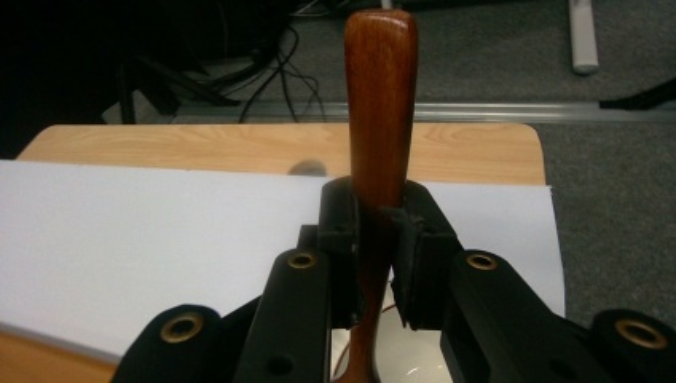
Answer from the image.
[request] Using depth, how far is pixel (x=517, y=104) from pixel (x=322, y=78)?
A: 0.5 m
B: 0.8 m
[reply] B
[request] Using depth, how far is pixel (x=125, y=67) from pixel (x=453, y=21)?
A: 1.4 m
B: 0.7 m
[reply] A
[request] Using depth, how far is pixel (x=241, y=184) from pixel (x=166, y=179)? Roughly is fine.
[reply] 0.1 m
